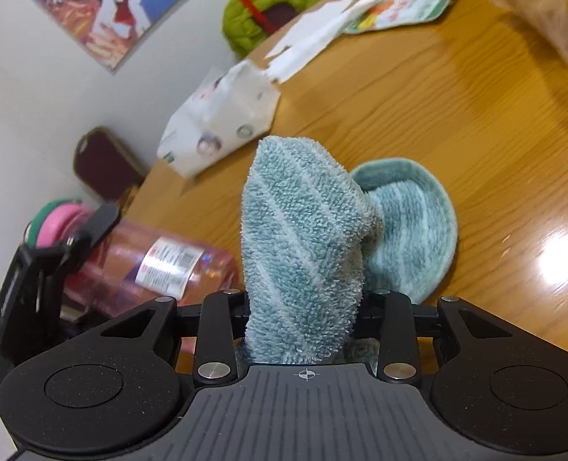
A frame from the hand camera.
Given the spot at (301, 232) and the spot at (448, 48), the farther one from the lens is the spot at (448, 48).
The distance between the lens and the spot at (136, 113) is 1.492m.
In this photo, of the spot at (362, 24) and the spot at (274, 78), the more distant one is the spot at (274, 78).
